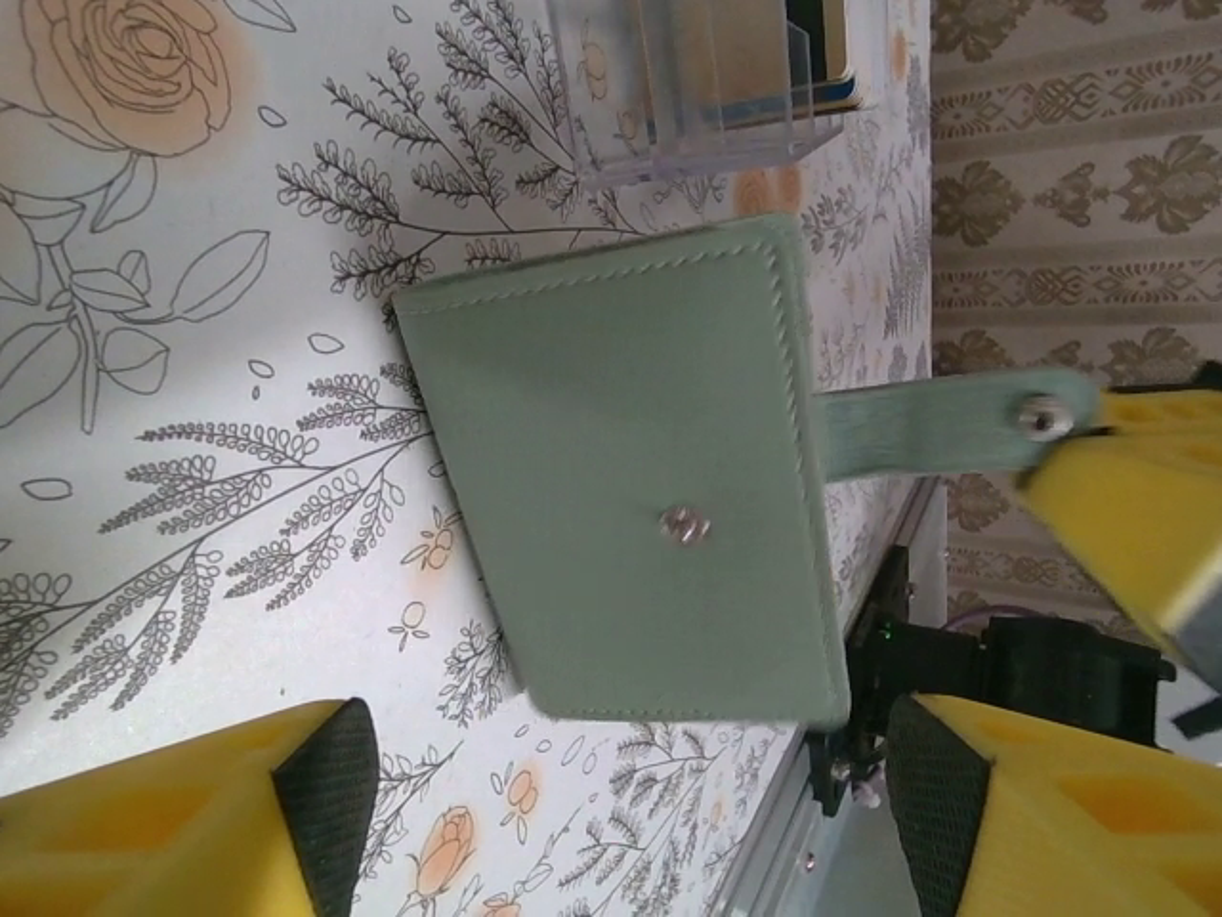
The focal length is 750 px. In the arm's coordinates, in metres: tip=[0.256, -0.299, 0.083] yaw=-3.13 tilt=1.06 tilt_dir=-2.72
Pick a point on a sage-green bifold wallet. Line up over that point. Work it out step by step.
Sage-green bifold wallet: pixel (625, 415)
Where the gripper would land: (296, 641)
Gap right in the picture ≈ 0.040 m
Gap up in the picture ≈ 0.039 m
Picture right, in the arm's axes = (cos(yaw), sin(yaw)) = (cos(-3.13), sin(-3.13)) = (-1.000, -0.012)
Picture up, in the arm's axes = (-sin(yaw), cos(yaw)) = (0.012, -1.000)
Move = gap right × picture right + gap up × picture up = 0.040 × (-1.000, -0.012) + 0.039 × (0.012, -1.000) = (-0.040, -0.039) m
Goal = tip + move = (0.256, -0.299) + (-0.040, -0.039) = (0.216, -0.338) m
Length of the move = √((-0.040)² + (-0.039)²) = 0.056 m
Lined up already (within 0.02 m)? 0.056 ≥ 0.02, so no
